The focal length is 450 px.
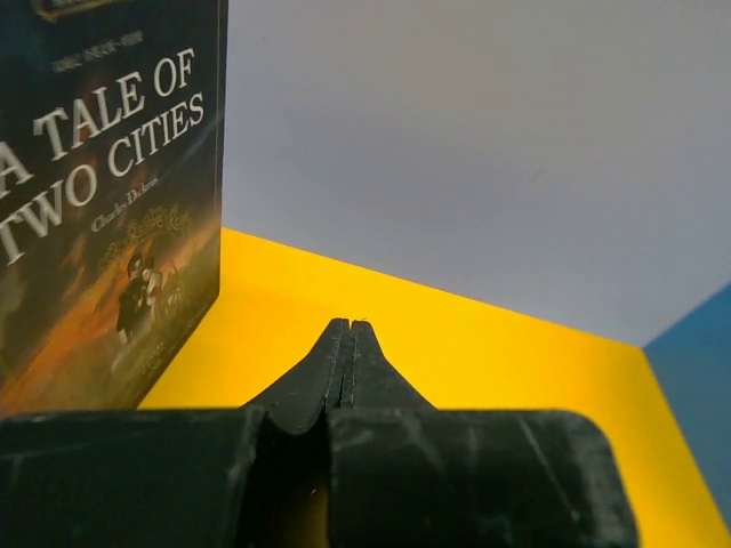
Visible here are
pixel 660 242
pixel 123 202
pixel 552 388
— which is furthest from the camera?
pixel 660 242

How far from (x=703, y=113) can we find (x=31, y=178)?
54.0 centimetres

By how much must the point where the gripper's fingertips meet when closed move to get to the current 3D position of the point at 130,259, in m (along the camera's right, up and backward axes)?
(-0.093, 0.025, -0.034)

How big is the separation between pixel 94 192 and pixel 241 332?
0.154 m

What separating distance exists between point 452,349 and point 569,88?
283mm

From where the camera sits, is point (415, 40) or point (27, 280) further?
point (415, 40)

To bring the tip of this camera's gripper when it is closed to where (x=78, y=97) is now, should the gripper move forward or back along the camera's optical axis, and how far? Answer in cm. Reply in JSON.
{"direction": "back", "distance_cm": 2.3}

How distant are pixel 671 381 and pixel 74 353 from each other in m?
0.431

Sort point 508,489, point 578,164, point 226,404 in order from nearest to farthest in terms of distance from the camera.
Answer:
point 508,489, point 226,404, point 578,164

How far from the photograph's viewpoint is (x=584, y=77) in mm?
417

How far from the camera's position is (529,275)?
59.9 cm

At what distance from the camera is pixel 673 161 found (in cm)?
46.9

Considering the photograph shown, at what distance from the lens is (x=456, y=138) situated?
0.469m

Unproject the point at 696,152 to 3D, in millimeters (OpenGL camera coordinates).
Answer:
(341, 133, -460)

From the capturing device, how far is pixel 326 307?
327 millimetres

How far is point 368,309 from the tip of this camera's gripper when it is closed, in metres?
0.190

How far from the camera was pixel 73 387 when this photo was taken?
0.569 ft

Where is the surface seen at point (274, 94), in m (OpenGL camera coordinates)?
(-0.094, 0.186, -0.445)

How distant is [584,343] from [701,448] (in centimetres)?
11.4

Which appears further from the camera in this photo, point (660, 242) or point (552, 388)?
point (660, 242)

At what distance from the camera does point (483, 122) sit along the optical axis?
0.454 meters

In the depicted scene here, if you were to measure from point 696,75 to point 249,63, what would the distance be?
1.372ft

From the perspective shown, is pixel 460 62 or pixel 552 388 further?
pixel 460 62

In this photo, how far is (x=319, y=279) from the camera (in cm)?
34.4

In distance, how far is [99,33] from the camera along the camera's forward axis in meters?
0.126

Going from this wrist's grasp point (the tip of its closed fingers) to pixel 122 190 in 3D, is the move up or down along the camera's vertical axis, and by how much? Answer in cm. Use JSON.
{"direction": "up", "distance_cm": 4.9}

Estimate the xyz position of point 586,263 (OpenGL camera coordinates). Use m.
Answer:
(0.282, 0.022, -0.576)
